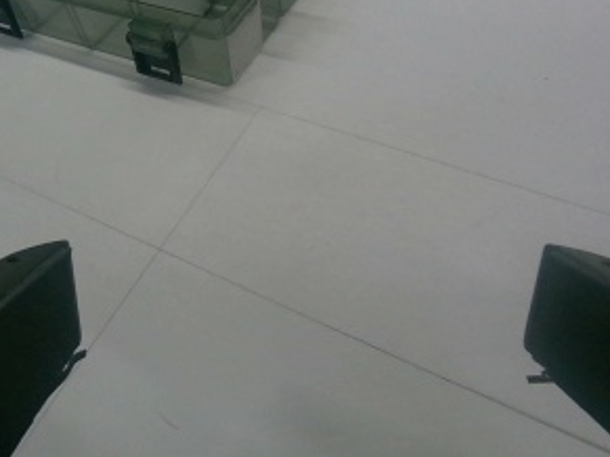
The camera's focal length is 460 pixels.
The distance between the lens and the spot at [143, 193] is 21 centimeters.
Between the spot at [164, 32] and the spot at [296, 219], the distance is 11 centimeters.
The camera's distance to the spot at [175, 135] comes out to 22 centimeters.
